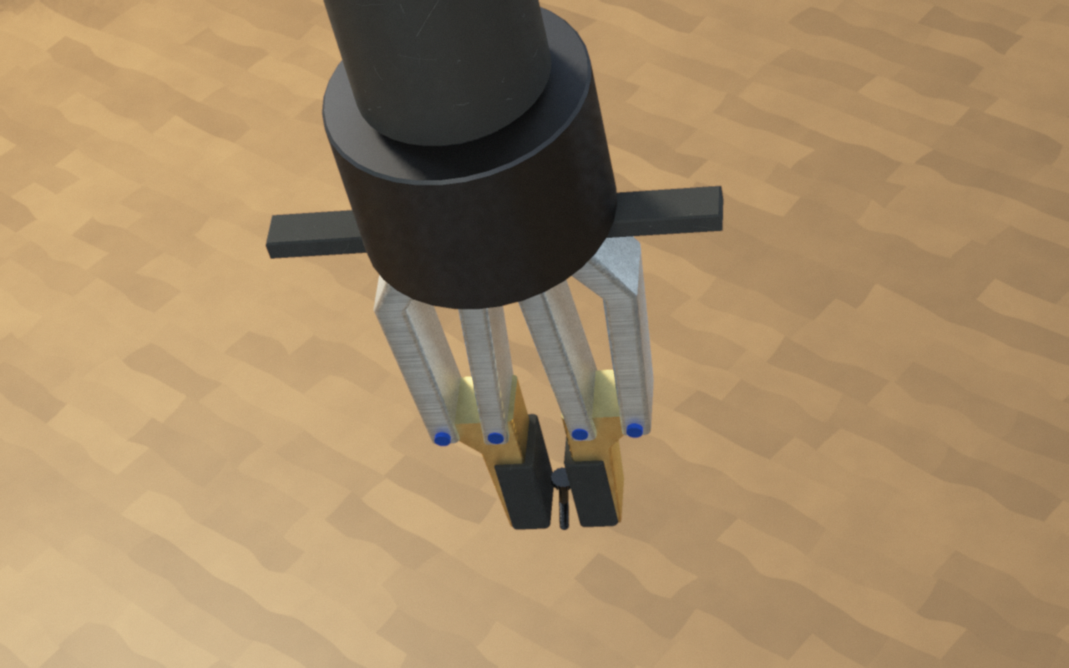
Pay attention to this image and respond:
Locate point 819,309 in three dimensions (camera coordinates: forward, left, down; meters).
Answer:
(1.779, -0.241, -0.021)

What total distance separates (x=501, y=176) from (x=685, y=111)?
1.541 m

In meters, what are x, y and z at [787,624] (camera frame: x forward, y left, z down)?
(1.547, -0.186, 0.214)

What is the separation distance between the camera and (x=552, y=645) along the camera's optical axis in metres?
1.567

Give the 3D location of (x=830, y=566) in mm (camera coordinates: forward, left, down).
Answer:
(1580, -222, 175)

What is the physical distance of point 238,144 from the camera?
2.068m

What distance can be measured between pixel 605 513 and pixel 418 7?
20.3 cm

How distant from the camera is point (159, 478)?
1.754 metres

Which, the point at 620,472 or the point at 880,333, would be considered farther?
the point at 880,333

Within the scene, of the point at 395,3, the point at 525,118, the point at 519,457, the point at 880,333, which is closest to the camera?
the point at 395,3

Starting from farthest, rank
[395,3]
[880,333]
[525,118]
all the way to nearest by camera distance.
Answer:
[880,333]
[525,118]
[395,3]

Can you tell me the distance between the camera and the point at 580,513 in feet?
1.982

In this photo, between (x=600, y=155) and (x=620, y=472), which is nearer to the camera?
(x=600, y=155)

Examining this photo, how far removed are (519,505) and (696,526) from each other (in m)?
1.038

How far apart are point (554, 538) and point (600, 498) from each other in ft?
3.445

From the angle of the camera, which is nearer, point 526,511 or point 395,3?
point 395,3

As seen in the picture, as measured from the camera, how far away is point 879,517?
1.607 m

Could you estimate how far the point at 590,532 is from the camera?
1640mm

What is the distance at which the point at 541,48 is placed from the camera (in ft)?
1.568

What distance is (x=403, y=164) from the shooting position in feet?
1.571

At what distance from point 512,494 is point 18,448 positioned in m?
1.284

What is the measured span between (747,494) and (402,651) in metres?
0.295

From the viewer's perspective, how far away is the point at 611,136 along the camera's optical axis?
198.8 cm
